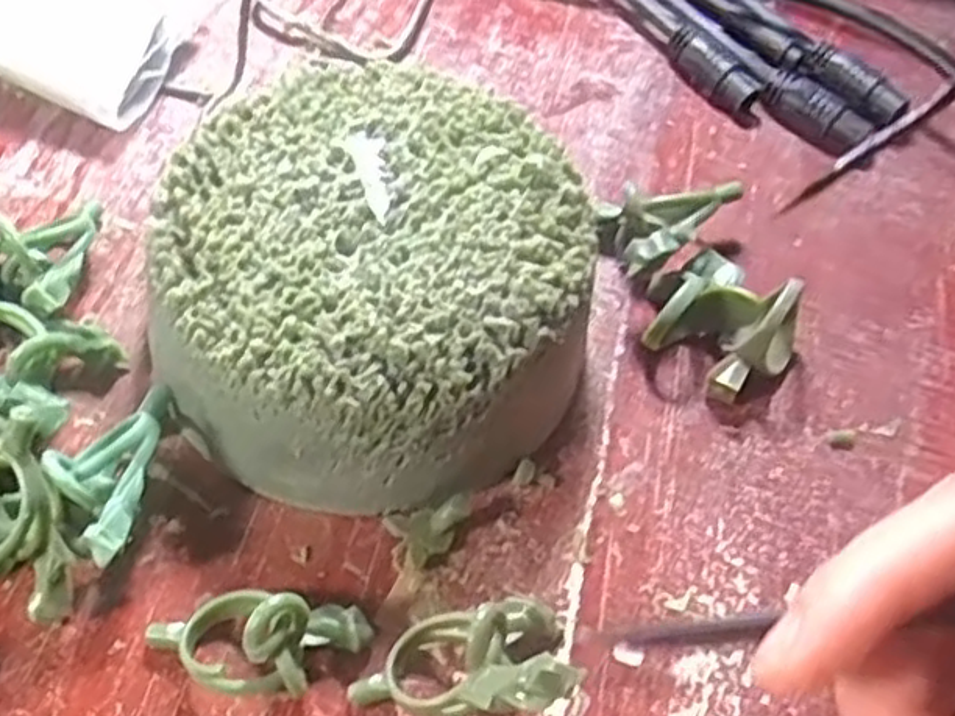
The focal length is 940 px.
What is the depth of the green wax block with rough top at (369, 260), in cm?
22.9
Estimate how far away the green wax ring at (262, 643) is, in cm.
19.9
